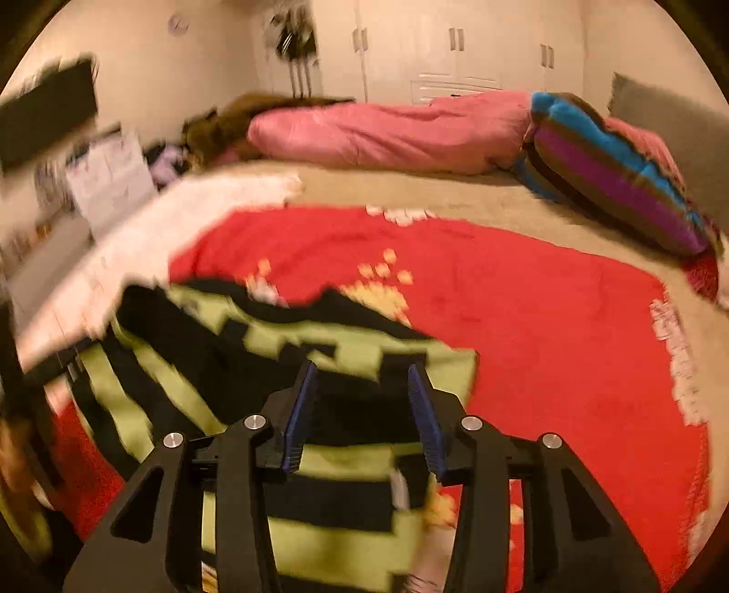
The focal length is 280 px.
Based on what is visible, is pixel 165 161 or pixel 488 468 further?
pixel 165 161

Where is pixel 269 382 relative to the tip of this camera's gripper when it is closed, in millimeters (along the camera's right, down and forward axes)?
(-85, 37, 104)

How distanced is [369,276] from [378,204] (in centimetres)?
24.1

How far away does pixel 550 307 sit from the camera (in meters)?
0.288

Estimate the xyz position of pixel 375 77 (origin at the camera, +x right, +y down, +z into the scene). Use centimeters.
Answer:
(11.5, -191.5, 184.9)

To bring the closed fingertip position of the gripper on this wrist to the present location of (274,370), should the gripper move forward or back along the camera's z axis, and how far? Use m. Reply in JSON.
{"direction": "forward", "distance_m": 0.113}

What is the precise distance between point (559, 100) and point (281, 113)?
882 millimetres

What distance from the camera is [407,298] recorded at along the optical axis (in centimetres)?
32.4

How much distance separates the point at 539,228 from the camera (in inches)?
17.42

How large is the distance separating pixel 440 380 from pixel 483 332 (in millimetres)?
87

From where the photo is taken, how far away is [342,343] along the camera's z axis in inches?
10.85

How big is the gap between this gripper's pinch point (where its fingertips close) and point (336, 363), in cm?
13.3

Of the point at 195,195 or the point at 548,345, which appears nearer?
the point at 548,345

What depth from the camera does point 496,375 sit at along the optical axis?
9.47 inches

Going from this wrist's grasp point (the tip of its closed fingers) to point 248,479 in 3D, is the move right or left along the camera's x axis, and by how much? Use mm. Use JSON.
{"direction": "left", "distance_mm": 28}

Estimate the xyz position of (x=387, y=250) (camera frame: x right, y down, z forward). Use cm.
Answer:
(3.6, -7.1, 39.0)

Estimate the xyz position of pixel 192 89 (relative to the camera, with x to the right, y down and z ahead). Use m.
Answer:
(-1.511, -1.875, 1.597)

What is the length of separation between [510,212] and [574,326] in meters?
0.308

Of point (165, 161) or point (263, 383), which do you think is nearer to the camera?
point (263, 383)

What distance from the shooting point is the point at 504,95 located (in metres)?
0.513

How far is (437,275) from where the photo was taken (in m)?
0.345

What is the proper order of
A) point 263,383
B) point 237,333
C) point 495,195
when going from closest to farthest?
1. point 263,383
2. point 237,333
3. point 495,195

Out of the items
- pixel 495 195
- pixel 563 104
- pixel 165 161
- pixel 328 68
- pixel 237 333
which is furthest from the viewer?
pixel 328 68

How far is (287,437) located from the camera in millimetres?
72

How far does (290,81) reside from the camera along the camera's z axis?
2415 mm

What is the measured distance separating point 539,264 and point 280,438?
1.319ft

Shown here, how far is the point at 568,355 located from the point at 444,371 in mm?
152
